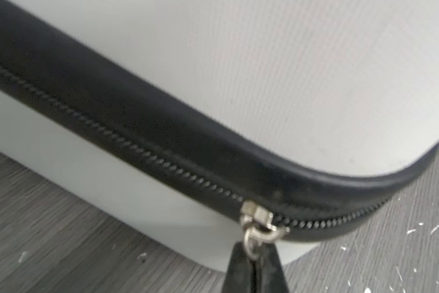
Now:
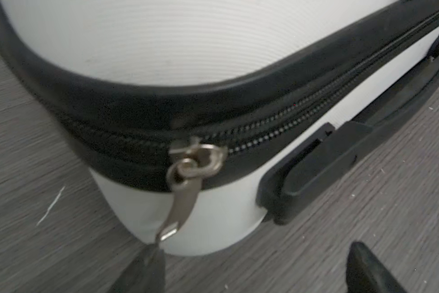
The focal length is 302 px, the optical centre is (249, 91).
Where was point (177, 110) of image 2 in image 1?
moved
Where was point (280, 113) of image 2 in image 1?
moved
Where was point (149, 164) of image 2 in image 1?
moved
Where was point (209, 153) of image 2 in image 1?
moved
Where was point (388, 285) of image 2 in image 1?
on the gripper
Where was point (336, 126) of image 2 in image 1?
moved
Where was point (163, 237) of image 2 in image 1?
moved
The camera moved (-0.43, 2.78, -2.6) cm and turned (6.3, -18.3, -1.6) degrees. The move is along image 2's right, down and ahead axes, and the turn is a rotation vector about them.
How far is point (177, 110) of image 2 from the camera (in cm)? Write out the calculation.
In image 1: it moved, so can't triangulate
Depth by eye ≈ 7.5 cm
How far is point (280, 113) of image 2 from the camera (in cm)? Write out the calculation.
In image 1: it moved, so can't triangulate
Depth by eye ≈ 9.4 cm
